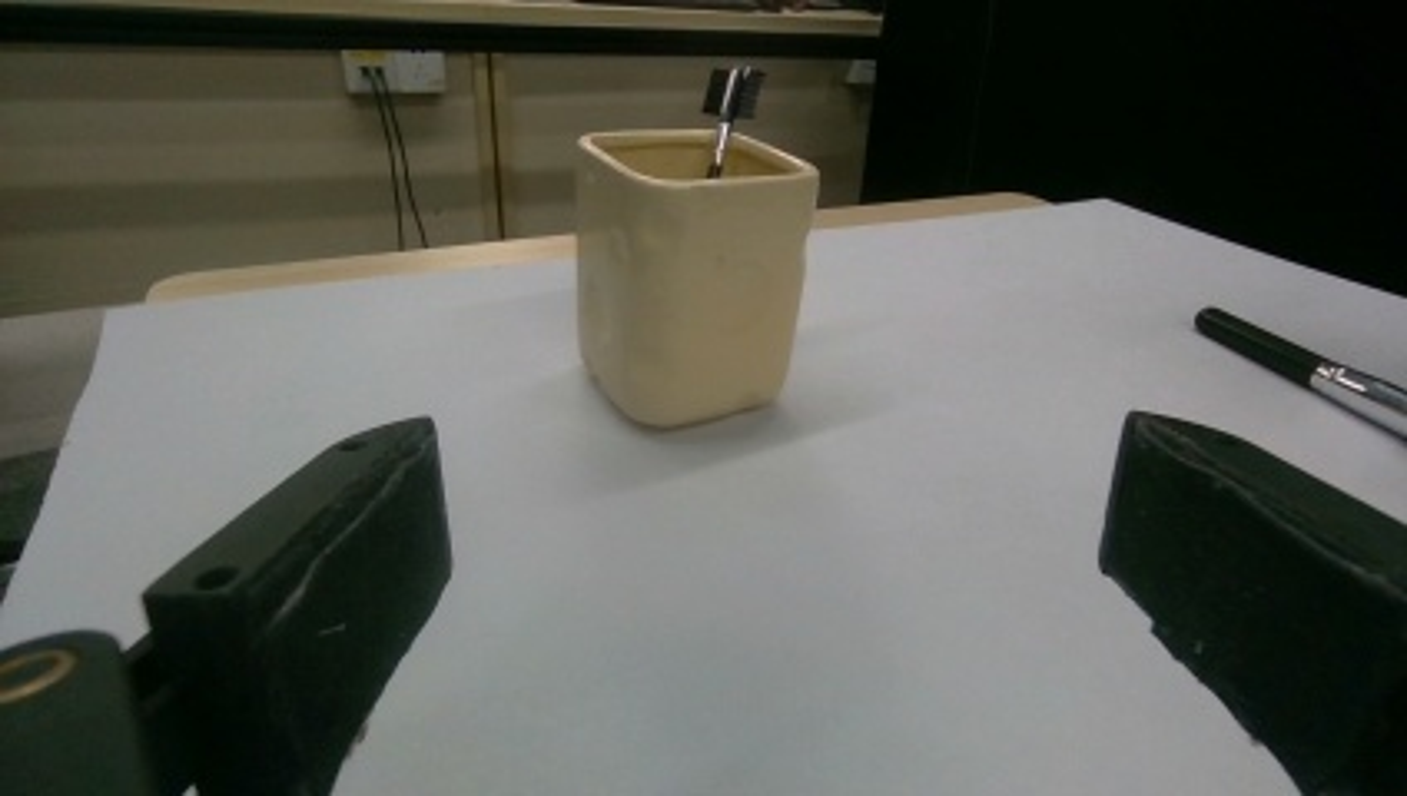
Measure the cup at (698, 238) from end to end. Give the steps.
Real size ≈ 13.3 cm
Edge pixels: (698, 131), (698, 419)
Apparent size = 419 - 131 = 288 px
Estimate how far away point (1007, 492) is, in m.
0.294
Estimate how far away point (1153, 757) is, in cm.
19.6
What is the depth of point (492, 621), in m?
0.220
